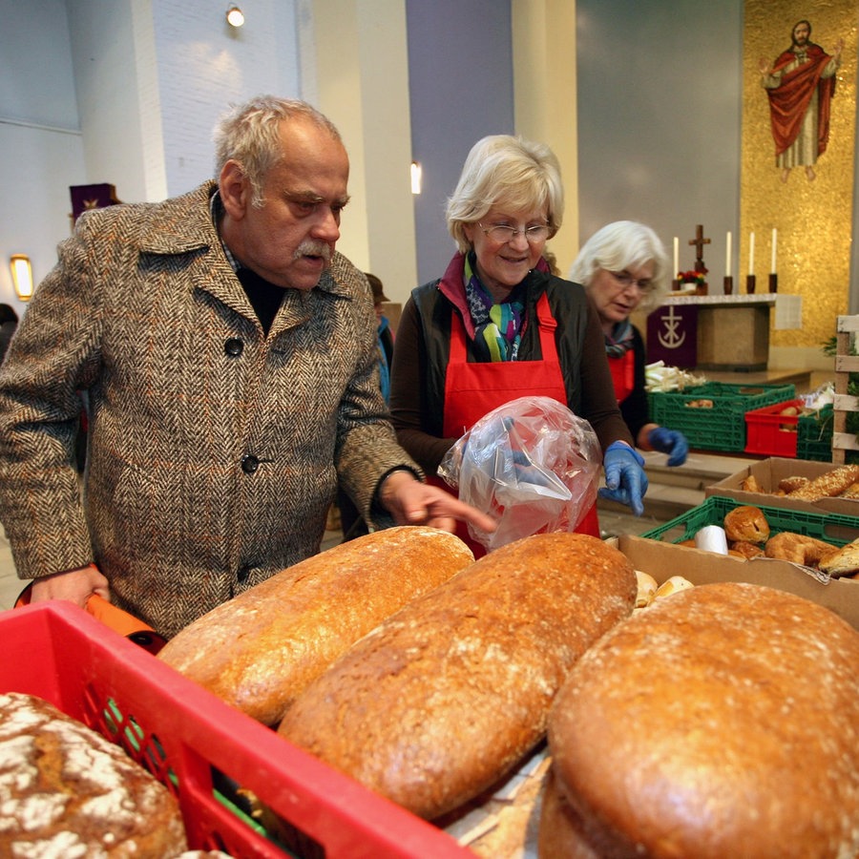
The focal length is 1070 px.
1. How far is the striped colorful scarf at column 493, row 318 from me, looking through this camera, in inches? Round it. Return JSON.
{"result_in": 73}
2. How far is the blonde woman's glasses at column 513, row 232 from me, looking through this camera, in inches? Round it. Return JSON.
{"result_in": 70}
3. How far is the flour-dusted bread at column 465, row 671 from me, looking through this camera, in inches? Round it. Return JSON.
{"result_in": 42}
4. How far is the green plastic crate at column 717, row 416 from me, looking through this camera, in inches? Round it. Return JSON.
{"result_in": 152}
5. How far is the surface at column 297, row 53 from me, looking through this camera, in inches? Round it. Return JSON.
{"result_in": 221}
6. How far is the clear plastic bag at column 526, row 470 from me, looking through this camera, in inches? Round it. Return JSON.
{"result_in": 60}
